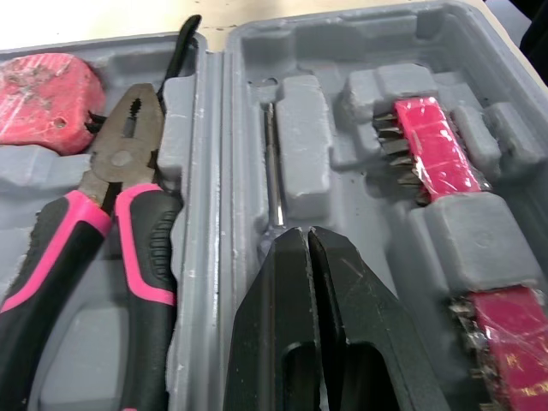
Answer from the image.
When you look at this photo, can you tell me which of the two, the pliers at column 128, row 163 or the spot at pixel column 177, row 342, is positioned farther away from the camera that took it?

The pliers at column 128, row 163 is more distant.

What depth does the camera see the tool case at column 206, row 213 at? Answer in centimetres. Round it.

Roughly 11cm.

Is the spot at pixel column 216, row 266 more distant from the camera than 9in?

No

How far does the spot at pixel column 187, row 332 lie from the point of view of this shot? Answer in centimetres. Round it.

It's about 9cm away.

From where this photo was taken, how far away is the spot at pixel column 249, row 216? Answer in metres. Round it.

It's about 0.11m away.

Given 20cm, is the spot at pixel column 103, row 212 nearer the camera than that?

Yes

